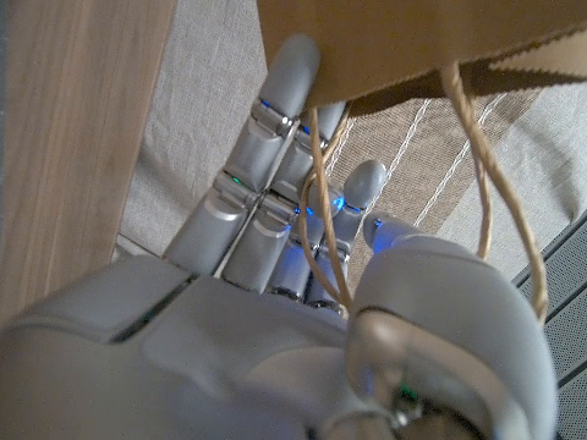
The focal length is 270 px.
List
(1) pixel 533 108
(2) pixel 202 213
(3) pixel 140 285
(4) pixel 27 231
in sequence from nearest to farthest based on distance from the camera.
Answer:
1. (3) pixel 140 285
2. (2) pixel 202 213
3. (4) pixel 27 231
4. (1) pixel 533 108

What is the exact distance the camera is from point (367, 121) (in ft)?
1.538

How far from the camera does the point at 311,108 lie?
0.337 ft

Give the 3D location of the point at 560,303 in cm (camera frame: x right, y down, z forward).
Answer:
(109.9, 31.8, 99.9)

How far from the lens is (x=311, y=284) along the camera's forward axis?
12.3cm

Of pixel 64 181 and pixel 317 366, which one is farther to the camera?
pixel 64 181

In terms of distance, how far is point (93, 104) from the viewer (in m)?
0.338

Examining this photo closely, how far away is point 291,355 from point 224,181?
0.198 ft

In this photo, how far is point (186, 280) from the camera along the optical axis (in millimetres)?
80

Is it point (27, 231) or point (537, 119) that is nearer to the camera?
point (27, 231)

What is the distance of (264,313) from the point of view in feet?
0.232

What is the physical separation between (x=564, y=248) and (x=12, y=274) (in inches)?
64.11

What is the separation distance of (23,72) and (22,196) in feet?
0.374

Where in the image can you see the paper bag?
[438,29]

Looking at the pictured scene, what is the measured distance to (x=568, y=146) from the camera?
45.3 cm

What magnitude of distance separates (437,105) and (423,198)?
6.29 inches

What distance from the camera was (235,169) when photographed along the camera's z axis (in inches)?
3.82

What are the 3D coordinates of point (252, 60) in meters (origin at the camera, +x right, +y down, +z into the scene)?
(-0.061, -0.229, 0.441)
